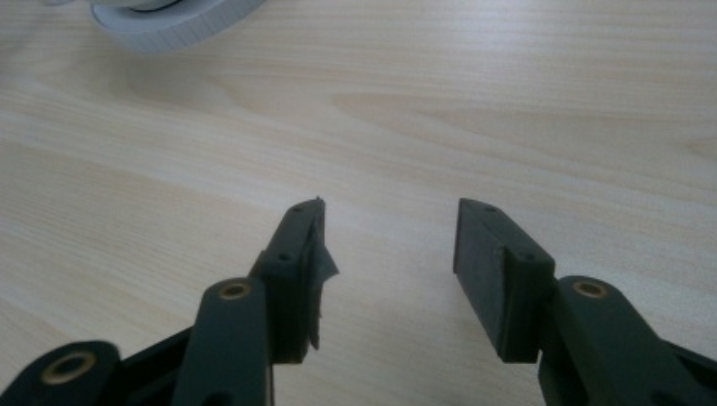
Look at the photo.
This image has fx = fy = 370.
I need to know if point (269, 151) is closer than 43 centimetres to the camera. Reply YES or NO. YES
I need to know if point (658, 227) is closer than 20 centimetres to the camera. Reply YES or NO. YES
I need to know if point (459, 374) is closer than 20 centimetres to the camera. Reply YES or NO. YES
